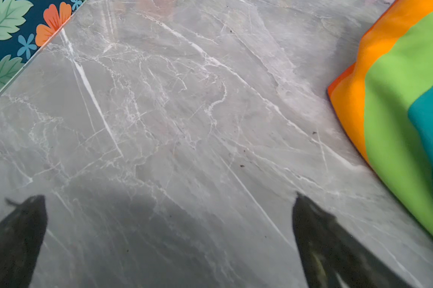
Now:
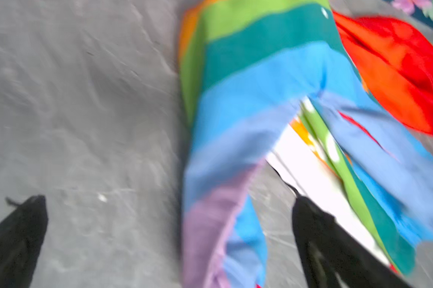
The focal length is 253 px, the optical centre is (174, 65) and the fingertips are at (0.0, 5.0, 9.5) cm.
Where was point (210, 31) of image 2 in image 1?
[400, 91]
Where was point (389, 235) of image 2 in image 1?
out of view
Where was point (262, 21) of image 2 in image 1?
out of view
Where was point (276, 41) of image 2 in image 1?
out of view
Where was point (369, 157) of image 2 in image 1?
out of view
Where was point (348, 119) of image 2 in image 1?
out of view
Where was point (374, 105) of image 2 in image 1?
out of view
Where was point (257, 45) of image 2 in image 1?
out of view
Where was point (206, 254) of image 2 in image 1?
out of view
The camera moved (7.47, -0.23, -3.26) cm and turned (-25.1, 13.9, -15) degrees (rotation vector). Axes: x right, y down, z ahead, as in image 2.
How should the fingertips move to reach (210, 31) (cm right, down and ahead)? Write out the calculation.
In image 1: (400, 91)
Lens distortion: small
Without the rotation = (400, 91) rotated by (25.1, -13.9, 15) degrees = (311, 26)
Parallax in x = 311 − 210 = 101 px
Pixels from centre = 311 − 174 = 137 px
Depth = (focal length × move right − pixels from centre × move ahead) ÷ parallax = (253 × 7.47 − 137 × (-3.26)) ÷ 101 = (1889.91 − (-446.62)) ÷ 101 = 2336.53 ÷ 101 = 23.1 cm
Right of the camera ≈ 3.3 cm
Down from the camera ≈ -2.9 cm
Offset = (right, down, depth) − fingertips = (3.3, -2.9, 23.1) − (0.0, 5.0, 9.5) = (3.3, -7.9, 13.6) cm
Would the fingertips close on that exact spot? no
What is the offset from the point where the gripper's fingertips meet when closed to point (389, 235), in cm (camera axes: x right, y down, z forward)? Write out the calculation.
In image 1: out of view, so can't triangulate
Estimated depth ≈ 23.6 cm
Right of the camera ≈ 20.2 cm
Down from the camera ≈ 14.9 cm
Offset = (right, down, depth) − fingertips = (20.2, 14.9, 23.6) − (0.0, 5.0, 9.5) = (20.2, 9.9, 14.1) cm
Would the fingertips close on that exact spot? no
